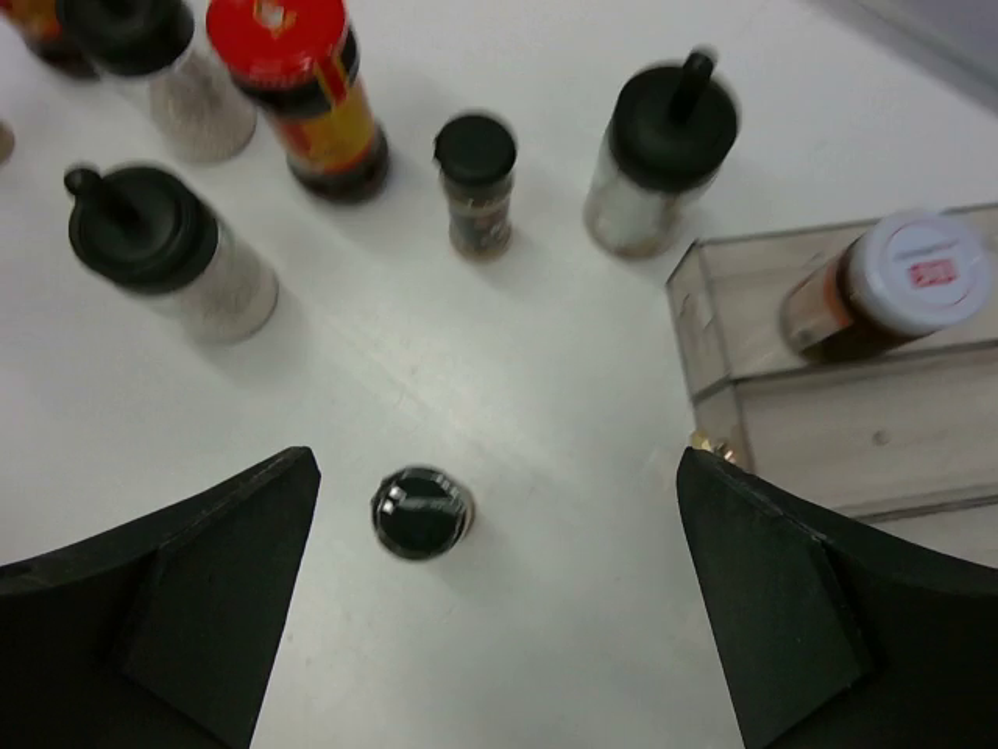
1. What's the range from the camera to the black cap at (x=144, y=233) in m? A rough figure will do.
0.28 meters
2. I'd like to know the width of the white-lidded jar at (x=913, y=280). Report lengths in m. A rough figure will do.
0.06 meters
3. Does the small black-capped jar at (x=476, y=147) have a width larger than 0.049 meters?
Nope
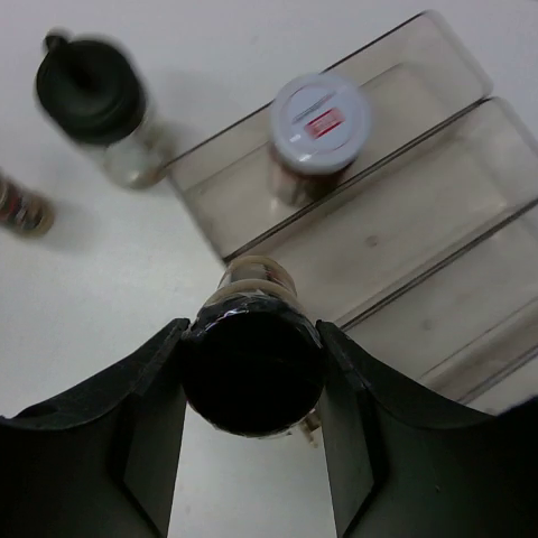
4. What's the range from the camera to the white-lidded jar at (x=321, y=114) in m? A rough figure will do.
0.27 meters
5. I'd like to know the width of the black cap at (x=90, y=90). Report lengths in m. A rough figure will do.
0.06 meters
